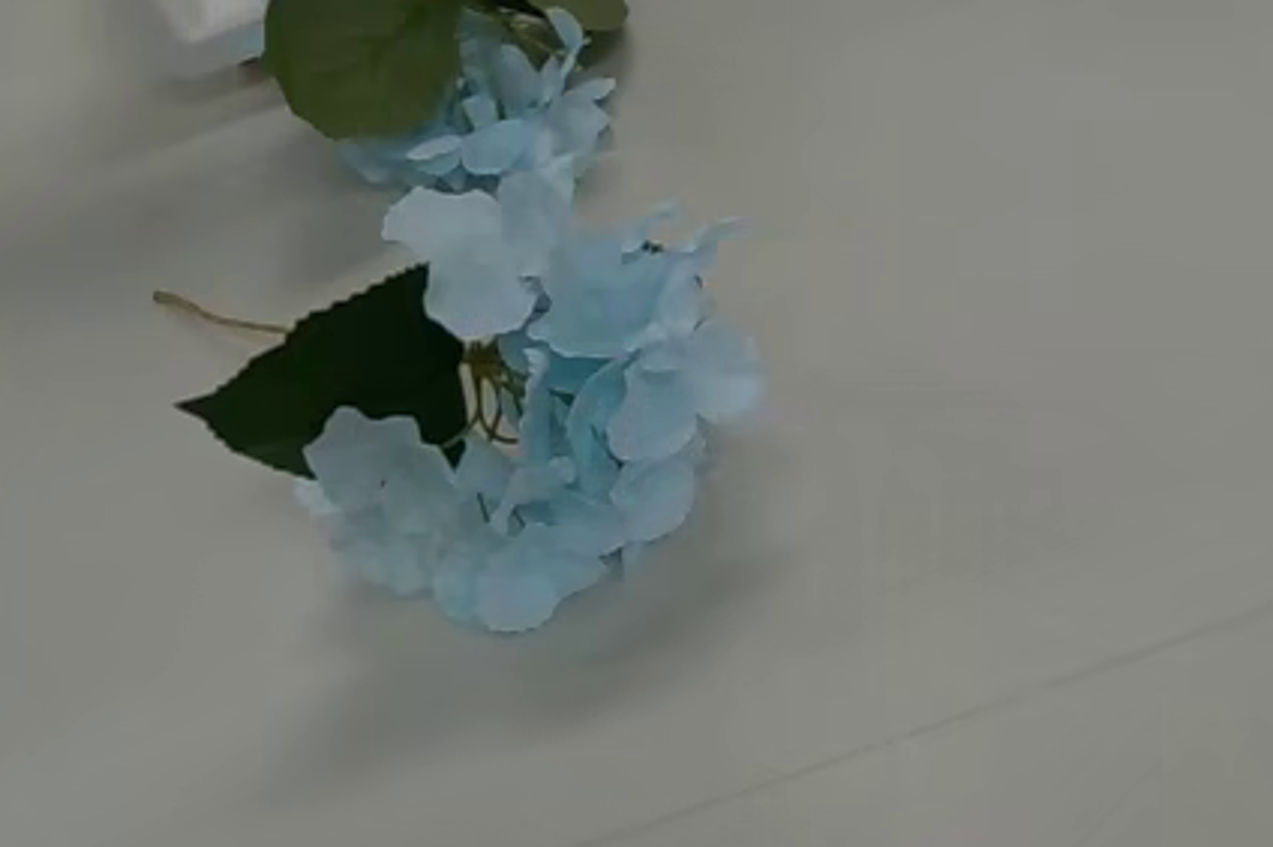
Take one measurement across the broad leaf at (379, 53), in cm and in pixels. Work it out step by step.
Actual span ≈ 8.4 cm
Edges: (265, 63), (457, 47)
Span in the image = sqrt((457 - 265)^2 + (63 - 47)^2) = 193 px
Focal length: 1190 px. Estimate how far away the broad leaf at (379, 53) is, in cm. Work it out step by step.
Depth = focal length * actual span / span in the image = 1190 * 8.4 / 193 = 51.8 cm
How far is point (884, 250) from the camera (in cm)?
47.4
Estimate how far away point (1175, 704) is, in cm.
34.6
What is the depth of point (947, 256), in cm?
46.5
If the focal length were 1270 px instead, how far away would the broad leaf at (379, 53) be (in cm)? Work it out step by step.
Depth = focal length * actual span / span in the image = 1270 * 8.4 / 193 = 55.3 cm
